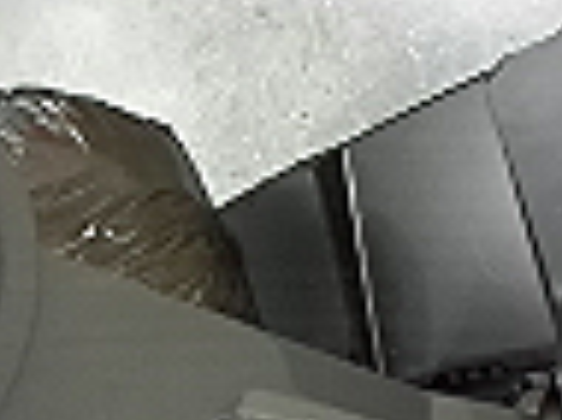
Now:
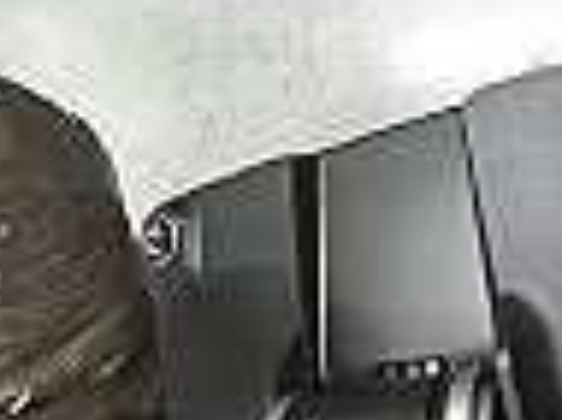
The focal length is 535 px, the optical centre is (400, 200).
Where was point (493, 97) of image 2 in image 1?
[519, 67]
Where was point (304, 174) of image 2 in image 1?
[330, 174]
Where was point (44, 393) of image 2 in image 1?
out of view
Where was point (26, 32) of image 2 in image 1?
[46, 41]
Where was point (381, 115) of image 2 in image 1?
[407, 73]
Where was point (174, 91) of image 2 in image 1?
[195, 80]
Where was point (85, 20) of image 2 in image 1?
[96, 20]
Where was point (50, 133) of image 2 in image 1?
moved
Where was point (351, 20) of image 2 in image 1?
out of view
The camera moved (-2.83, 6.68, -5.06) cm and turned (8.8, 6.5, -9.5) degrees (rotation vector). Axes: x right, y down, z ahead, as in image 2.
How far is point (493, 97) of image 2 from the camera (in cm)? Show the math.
Match in image 1: (519, 67)
Lens distortion: small
With the camera's turn undone = (519, 67) rotated by (-8.8, -6.5, 9.5) degrees = (467, 169)
Disparity in y = 169 - 97 = 72 px
Pixels from centre = 169 - 200 = -31 px
Depth = (focal length * move down - pixels from centre * move ahead) / disparity = (535 * 6.68 - (-31) * (-5.06)) / 72 = (3573.8 - 156.86) / 72 = 3416.94 / 72 = 47.5 cm
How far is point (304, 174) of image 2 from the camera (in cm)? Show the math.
Match in image 1: (330, 174)
Lens distortion: small
With the camera's turn undone = (330, 174) rotated by (-8.8, -6.5, 9.5) degrees = (265, 240)
Disparity in y = 240 - 174 = 66 px
Pixels from centre = 240 - 200 = 40 px
Depth = (focal length * move down - pixels from centre * move ahead) / disparity = (535 * 6.68 - 40 * (-5.06)) / 66 = (3573.8 - (-202.4)) / 66 = 3776.2 / 66 = 57.2 cm
